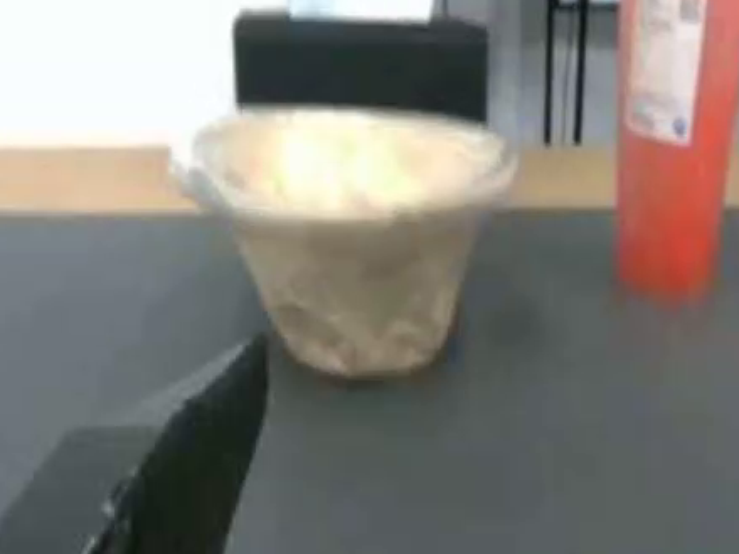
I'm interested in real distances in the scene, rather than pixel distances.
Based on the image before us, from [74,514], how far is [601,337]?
33.6 centimetres

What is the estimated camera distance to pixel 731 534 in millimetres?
251

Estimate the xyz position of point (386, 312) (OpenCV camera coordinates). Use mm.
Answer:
(8, 11, 333)

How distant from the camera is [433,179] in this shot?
43.7cm

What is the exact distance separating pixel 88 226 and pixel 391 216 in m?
0.337

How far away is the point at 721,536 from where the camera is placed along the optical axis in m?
0.252

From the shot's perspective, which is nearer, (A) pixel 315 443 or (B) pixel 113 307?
(A) pixel 315 443

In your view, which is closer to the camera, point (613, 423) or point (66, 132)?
point (613, 423)

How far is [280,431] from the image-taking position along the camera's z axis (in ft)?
1.063

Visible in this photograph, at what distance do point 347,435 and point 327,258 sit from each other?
0.053 m

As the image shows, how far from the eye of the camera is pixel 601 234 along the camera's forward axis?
54.2 centimetres

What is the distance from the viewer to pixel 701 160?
0.412 meters

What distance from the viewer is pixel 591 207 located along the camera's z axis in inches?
23.76

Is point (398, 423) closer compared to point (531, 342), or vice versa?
point (398, 423)

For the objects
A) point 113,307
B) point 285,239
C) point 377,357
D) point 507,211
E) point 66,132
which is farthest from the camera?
point 66,132

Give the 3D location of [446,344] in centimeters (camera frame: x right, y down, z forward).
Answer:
(3.8, 2.4, 39.1)

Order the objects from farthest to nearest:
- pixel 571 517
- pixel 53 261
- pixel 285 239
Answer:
pixel 53 261, pixel 285 239, pixel 571 517

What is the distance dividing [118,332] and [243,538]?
0.558 ft

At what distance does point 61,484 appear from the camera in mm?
97

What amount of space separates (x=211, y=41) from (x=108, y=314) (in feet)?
1.361

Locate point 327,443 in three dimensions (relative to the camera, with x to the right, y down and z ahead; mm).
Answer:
(-15, 48, 315)

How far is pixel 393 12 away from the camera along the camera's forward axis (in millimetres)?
712

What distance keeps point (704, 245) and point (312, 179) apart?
0.216 metres
